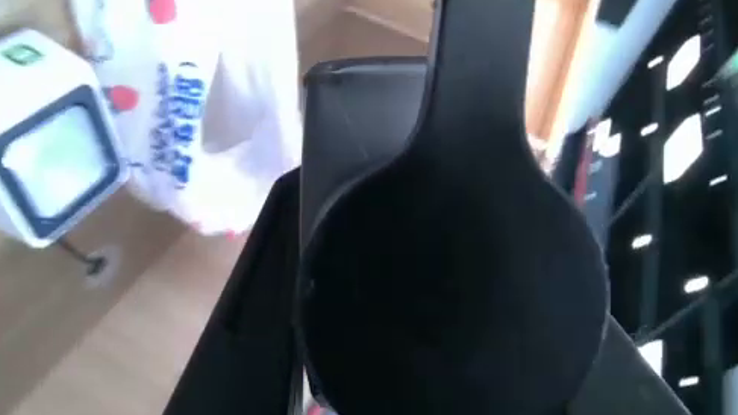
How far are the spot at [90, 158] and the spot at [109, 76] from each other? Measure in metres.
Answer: 0.069 m
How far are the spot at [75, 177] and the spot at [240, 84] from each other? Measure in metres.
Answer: 0.239 m
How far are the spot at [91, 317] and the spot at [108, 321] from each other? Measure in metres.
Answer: 0.023 m
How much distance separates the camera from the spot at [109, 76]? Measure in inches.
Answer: 14.8 in
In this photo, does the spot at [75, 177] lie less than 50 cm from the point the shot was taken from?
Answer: yes
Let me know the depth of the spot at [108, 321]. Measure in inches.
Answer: 22.9 in
